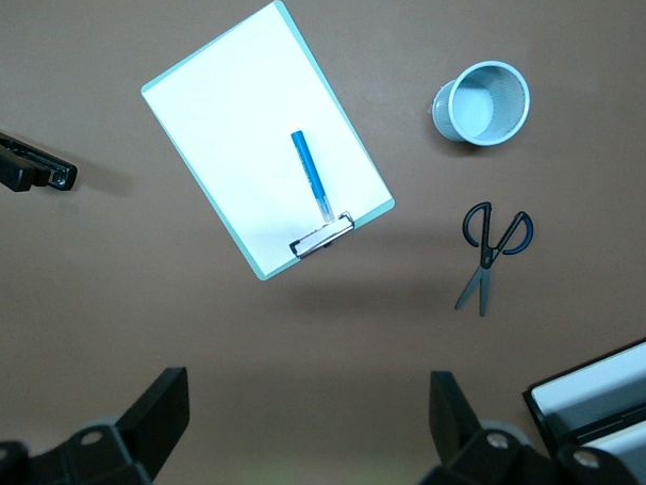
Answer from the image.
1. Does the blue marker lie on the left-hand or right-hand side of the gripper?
left
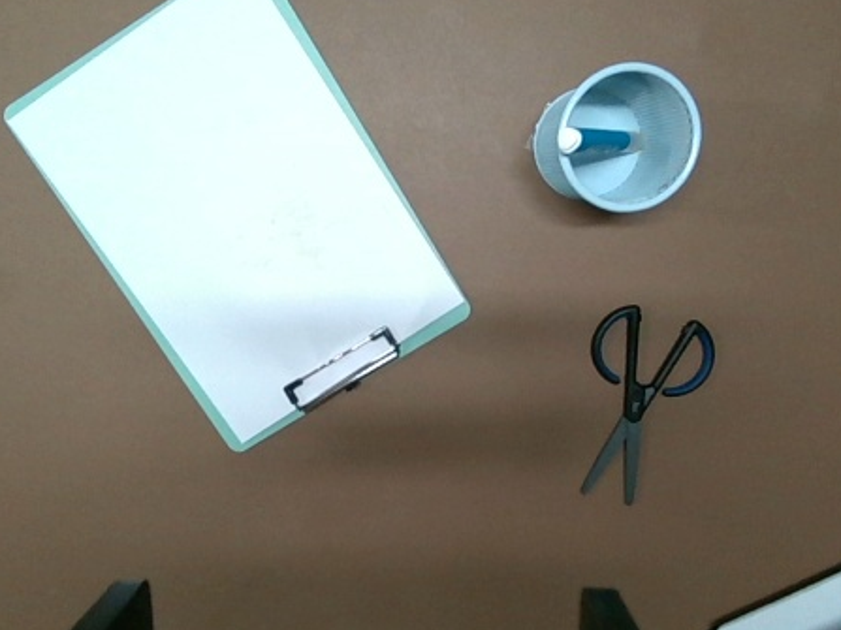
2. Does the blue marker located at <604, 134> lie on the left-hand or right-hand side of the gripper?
right
